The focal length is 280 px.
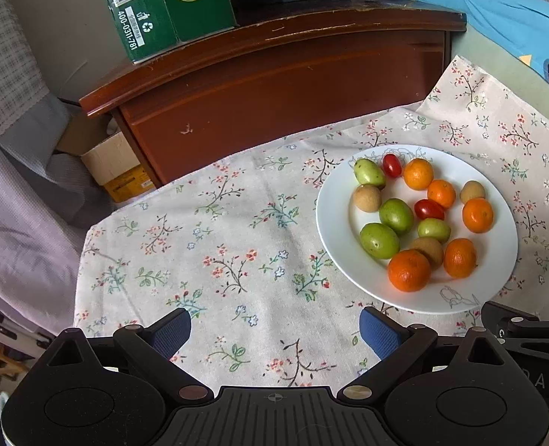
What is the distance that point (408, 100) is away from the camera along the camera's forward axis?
1.123 feet

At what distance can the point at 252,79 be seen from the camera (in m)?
0.279

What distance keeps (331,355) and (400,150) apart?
23.2 cm

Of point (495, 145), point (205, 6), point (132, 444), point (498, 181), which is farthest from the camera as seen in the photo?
point (495, 145)

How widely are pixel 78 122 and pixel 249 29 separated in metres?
0.471

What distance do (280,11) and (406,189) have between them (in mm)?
263

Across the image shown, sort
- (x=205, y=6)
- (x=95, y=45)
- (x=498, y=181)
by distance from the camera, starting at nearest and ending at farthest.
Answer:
(x=205, y=6) < (x=498, y=181) < (x=95, y=45)

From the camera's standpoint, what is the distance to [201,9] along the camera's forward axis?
20.1cm

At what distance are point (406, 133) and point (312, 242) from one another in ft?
0.675

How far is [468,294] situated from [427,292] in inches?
1.43

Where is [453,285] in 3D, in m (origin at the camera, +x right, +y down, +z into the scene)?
(0.141, 0.047, 0.185)

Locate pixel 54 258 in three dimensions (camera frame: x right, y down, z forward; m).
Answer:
(-0.407, 0.057, 0.397)

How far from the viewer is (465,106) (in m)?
0.300

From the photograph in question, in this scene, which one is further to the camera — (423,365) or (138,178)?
(138,178)

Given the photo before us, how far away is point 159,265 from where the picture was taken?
27.5 cm

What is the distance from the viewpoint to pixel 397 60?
29.3 cm

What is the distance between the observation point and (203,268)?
0.262m

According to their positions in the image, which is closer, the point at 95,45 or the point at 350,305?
the point at 350,305

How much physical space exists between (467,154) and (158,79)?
35.7cm

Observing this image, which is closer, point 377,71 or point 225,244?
point 225,244

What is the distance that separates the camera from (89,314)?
247mm

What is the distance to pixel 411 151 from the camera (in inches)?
11.35

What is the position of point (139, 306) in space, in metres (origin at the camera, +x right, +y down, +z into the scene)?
(-0.134, 0.081, 0.247)
